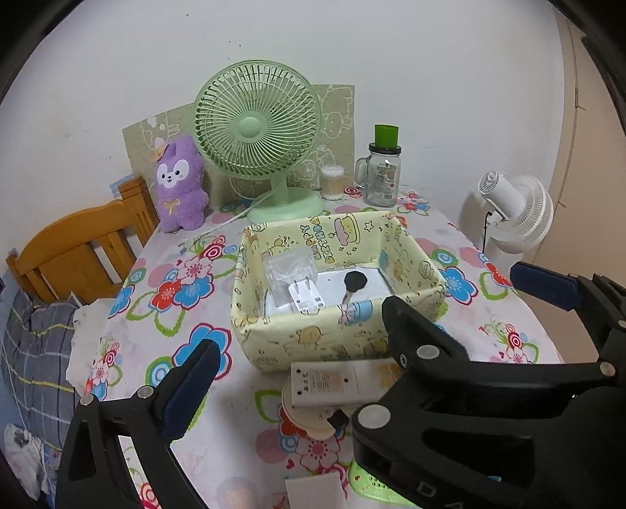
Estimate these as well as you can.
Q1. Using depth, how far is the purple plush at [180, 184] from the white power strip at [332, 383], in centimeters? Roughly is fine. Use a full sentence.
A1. distance from the purple plush at [180, 184] to the white power strip at [332, 383] is roughly 49 cm

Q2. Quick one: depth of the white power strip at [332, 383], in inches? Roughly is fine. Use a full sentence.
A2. The depth of the white power strip at [332, 383] is 8 in.

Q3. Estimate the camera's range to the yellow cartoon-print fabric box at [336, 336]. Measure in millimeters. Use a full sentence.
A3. The z-distance from the camera to the yellow cartoon-print fabric box at [336, 336] is 205 mm.

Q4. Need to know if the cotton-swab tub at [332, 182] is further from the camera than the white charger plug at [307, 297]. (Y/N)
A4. Y

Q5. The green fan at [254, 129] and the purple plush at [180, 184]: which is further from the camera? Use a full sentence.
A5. Ranking the green fan at [254, 129] and the purple plush at [180, 184] by depth, the farther comes out as the purple plush.

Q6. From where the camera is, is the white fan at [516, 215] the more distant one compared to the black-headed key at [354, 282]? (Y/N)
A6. Y

